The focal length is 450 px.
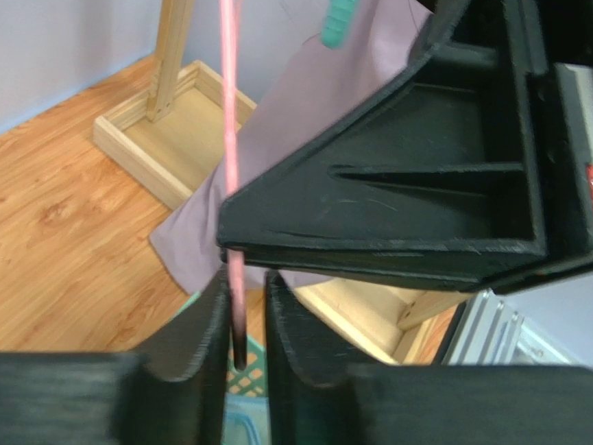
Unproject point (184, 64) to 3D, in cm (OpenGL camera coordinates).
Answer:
(-21.8, 30.3, -83.5)

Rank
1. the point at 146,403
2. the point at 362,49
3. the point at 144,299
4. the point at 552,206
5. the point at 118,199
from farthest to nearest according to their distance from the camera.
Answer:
1. the point at 118,199
2. the point at 144,299
3. the point at 362,49
4. the point at 552,206
5. the point at 146,403

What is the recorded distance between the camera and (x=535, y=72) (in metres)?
0.12

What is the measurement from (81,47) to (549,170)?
2.332 feet

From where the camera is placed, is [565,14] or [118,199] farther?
[118,199]

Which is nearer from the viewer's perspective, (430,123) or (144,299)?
(430,123)

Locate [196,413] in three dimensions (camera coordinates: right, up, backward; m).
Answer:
(-0.013, -0.024, -0.055)

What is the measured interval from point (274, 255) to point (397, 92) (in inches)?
2.31

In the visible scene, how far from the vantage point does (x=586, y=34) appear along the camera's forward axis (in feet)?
0.41

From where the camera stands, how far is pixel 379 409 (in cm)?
3.4

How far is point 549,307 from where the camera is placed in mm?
771

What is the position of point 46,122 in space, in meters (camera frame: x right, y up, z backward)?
(-0.387, 0.155, -0.647)

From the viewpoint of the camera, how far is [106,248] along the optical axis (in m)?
0.59

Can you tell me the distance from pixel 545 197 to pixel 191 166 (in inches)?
25.04

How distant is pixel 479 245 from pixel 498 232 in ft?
0.04

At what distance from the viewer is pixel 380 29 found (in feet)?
1.41

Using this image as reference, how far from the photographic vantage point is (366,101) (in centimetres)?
12.7

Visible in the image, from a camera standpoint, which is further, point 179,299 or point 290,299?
point 179,299

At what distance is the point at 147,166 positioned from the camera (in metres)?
0.62

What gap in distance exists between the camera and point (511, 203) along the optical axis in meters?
0.12

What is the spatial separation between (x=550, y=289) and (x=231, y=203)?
0.77 meters

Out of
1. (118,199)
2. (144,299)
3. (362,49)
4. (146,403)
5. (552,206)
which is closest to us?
(146,403)

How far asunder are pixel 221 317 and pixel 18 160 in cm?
63.8
